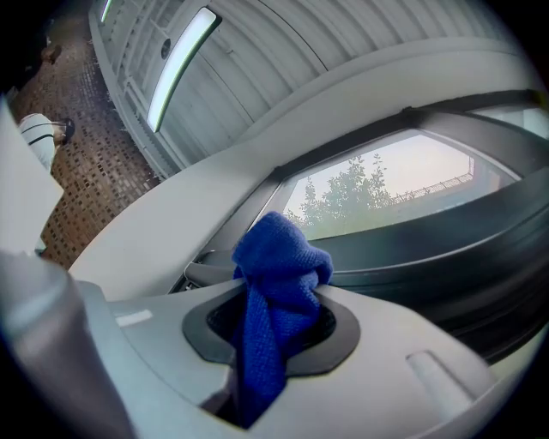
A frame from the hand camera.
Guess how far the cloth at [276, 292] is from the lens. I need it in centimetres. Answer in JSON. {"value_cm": 7.8}
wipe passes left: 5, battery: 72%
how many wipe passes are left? There are 5 wipe passes left.
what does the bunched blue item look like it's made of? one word fabric
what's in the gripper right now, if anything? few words a blue cloth
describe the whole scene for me A fisheye view shows a gripper in the foreground next to a pale panel and a dark-framed window with a tree visible beyond it. A blue cloth sits at the gripper's opening. A ribbed ceiling with a bright strip light is above, and brown tiled or brick flooring shows at the upper left.
